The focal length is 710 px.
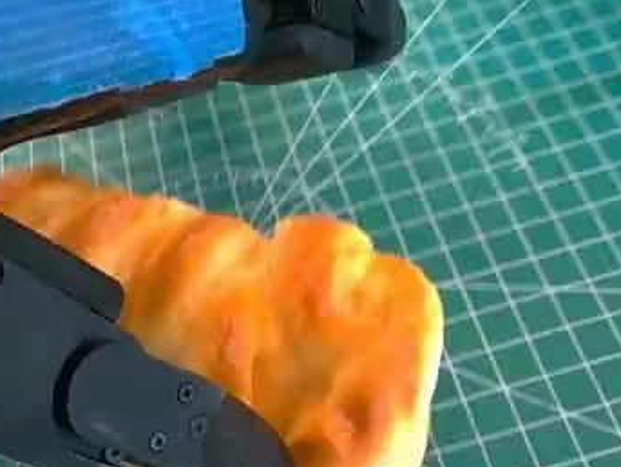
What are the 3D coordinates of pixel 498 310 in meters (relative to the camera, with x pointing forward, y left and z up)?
(0.175, -0.046, -0.019)

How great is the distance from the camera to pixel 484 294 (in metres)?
0.178

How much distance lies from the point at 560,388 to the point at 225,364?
0.080 meters

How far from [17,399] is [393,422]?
6.9cm

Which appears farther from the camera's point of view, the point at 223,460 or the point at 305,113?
the point at 305,113

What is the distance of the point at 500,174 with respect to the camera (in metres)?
0.196

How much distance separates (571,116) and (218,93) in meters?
0.103

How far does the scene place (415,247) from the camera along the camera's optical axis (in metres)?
0.187

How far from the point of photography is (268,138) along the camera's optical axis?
8.26 inches

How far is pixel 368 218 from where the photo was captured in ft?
0.632

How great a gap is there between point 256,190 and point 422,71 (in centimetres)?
6.3

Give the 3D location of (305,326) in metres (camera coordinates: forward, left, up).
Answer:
(0.135, 0.001, -0.018)

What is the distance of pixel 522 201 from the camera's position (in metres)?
0.191

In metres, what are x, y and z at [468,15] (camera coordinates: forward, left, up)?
(0.228, -0.049, 0.068)

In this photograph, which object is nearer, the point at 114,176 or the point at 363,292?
the point at 363,292

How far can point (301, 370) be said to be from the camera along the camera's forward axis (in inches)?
5.25

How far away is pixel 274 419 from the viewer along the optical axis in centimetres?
13.1

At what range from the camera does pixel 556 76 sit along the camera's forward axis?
0.212 metres

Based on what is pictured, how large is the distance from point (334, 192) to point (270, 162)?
0.022 m

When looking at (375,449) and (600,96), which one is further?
(600,96)

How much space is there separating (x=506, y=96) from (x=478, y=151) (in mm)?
21
